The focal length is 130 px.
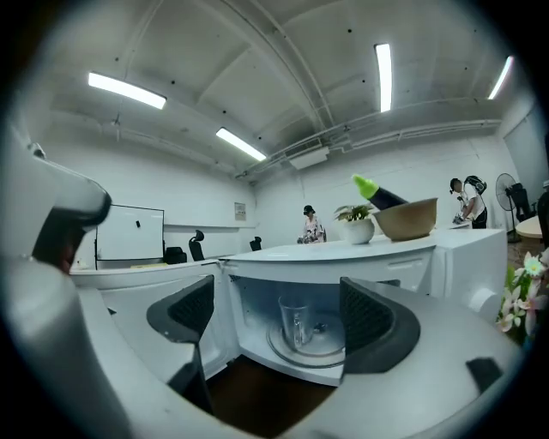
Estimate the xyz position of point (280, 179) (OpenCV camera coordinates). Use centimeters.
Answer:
(17.6, -120.7, 407.5)

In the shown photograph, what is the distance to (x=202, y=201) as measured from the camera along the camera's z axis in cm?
299.7

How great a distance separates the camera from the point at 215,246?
3124mm

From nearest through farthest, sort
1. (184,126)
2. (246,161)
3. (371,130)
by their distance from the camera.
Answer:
(184,126), (371,130), (246,161)

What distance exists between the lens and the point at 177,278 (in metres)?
0.187

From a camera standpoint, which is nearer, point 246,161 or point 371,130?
point 371,130

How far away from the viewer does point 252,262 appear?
0.773 ft

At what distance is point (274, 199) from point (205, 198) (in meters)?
2.069

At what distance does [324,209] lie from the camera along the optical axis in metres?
3.222

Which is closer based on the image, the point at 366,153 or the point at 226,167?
the point at 366,153

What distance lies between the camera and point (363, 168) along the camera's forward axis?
2707 mm

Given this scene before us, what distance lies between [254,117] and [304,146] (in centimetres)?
132.4

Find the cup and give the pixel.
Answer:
[294,321]

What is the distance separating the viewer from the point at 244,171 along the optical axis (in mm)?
3690

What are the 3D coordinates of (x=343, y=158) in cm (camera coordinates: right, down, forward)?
(180.6, -154.6, 299.9)

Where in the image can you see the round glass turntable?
[319, 347]

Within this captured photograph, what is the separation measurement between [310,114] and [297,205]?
2311 millimetres

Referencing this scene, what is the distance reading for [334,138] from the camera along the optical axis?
104.06 inches

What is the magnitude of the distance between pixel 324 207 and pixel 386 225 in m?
3.257
